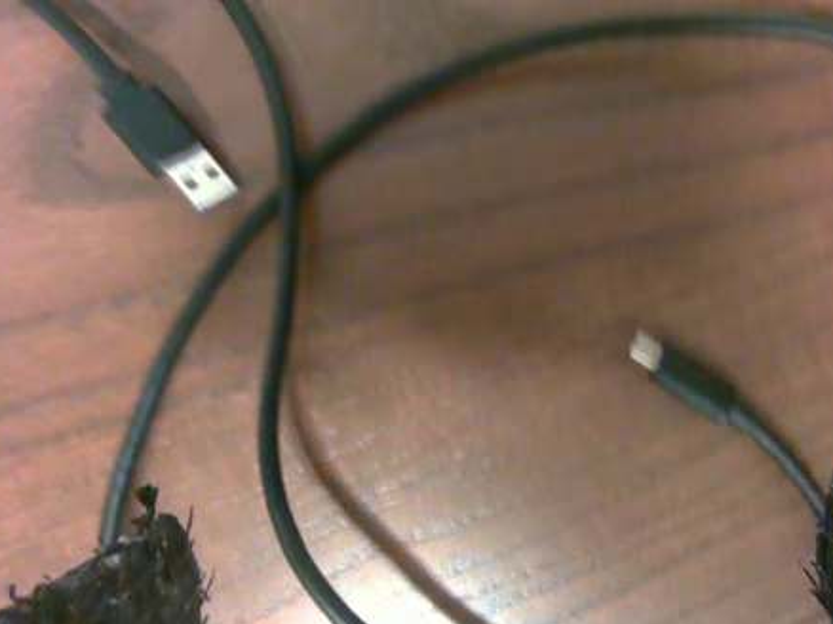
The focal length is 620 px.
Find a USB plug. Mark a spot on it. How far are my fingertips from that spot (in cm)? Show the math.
Where the fingertips would meet: at (489, 566), depth ≈ 9.5 cm
USB plug: at (143, 117), depth ≈ 14.3 cm
Forward = object depth − fingertip depth = 14.3 − 9.5 = 4.8 cm
Right of the fingertips ≈ -8.1 cm
Down from the fingertips ≈ -8.7 cm
Distance = √(forward² + right² + down²) = √(4.8² + (-8.1)² + (-8.7)²) = 12.8 cm
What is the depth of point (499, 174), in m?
0.153
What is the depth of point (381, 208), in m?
0.152
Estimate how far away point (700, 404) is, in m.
0.150
